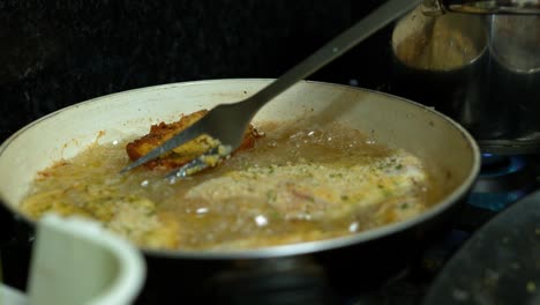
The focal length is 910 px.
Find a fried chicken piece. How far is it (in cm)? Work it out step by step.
Pixel: (184, 149)
Edges: (126, 149), (257, 133)
Apparent span = sqrt((257 - 126)^2 + (149 - 133)^2) = 132 px
Real span: about 7.5 cm
Depth = focal length * real span / apparent span = 910 * 7.5 / 132 = 51.7 cm
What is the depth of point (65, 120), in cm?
52.9
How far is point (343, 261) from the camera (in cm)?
38.7
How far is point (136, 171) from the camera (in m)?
0.508
